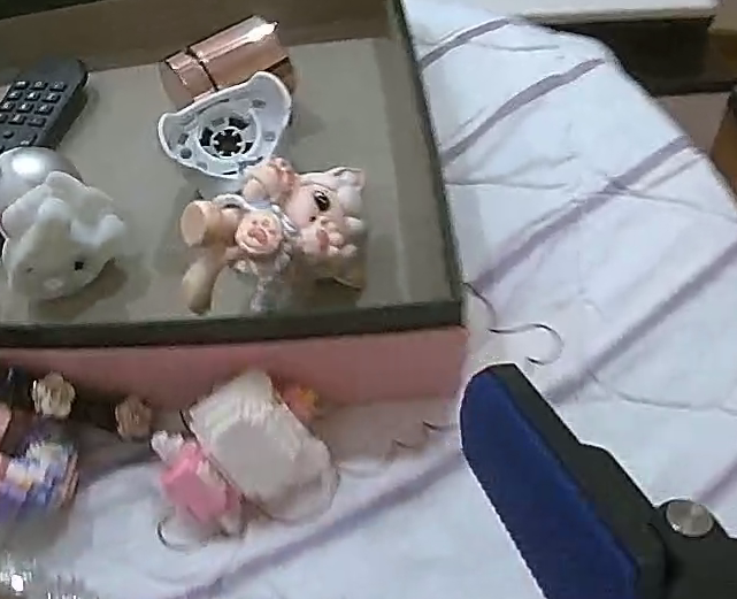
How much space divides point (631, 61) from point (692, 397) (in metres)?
0.855

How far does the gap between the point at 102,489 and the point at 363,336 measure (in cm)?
11.2

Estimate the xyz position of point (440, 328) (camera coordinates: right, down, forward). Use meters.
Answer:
(0.023, 0.009, 0.225)

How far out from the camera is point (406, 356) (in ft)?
0.776

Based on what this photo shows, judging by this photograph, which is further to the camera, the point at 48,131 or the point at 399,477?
the point at 48,131

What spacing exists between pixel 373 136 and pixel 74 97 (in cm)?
16.2

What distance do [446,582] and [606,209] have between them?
0.168 m

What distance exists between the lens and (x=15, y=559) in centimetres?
20.9

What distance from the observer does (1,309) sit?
0.932 feet

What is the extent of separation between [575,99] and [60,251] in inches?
9.99

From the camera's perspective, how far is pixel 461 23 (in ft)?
1.250

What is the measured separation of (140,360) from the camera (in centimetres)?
22.9

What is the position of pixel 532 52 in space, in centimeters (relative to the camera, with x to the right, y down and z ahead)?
(9.4, -12.7, 36.3)

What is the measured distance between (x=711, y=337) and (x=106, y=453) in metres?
0.239

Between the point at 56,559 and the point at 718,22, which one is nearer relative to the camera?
the point at 56,559

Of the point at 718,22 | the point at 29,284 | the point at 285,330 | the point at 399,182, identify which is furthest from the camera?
the point at 718,22

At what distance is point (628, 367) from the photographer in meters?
0.261

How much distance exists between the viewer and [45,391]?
227 millimetres

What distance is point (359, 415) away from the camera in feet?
0.852

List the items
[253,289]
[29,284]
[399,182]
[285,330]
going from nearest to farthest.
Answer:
1. [285,330]
2. [253,289]
3. [29,284]
4. [399,182]

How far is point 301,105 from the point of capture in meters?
0.348

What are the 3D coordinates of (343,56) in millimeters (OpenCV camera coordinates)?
(-11, -129, 367)

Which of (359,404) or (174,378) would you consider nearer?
(174,378)
